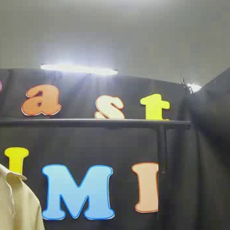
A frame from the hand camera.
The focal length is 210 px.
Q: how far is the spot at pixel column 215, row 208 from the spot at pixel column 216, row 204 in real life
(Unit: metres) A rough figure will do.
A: 0.02 m.
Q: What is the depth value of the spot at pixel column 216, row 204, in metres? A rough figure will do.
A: 0.86 m.
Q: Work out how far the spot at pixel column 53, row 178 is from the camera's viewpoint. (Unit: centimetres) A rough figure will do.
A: 91 cm.
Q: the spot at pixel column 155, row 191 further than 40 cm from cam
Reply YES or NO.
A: YES.
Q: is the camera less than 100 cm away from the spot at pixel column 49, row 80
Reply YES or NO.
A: NO.
